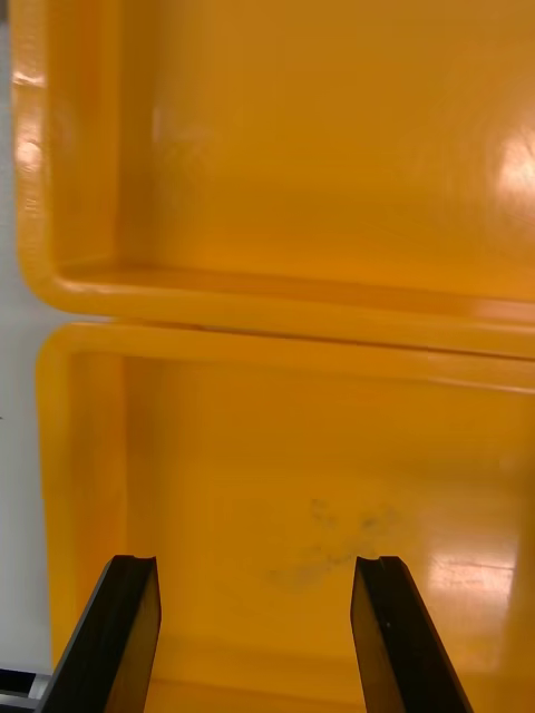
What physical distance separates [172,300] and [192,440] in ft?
0.382

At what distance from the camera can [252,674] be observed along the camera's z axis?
0.320m

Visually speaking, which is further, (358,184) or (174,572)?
(174,572)

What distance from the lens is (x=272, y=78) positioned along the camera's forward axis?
0.224m

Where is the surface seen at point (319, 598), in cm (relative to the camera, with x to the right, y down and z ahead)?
(4.2, 16.7, 30.0)

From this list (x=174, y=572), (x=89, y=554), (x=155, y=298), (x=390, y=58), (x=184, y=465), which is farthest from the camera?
(x=174, y=572)

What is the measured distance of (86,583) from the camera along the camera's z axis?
0.808 feet

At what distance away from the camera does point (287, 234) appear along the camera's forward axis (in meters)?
0.242

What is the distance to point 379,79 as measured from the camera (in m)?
0.221

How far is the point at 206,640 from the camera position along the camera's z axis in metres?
0.315

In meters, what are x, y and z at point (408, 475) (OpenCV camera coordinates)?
(0.094, 0.074, 0.274)

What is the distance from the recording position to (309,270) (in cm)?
24.7

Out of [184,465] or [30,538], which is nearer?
[184,465]

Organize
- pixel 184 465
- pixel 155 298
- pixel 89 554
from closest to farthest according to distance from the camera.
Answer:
pixel 155 298 < pixel 89 554 < pixel 184 465

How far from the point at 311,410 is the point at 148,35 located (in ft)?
0.726

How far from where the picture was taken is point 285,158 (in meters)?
0.233

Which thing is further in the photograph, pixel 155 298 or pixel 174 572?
pixel 174 572

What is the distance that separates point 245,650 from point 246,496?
0.125 m

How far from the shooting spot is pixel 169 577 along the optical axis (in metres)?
0.304

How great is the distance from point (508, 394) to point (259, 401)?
0.148m

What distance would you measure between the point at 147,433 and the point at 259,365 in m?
0.117

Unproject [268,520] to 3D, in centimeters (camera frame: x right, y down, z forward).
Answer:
(0.7, 10.8, 28.8)

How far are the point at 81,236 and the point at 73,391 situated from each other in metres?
0.075
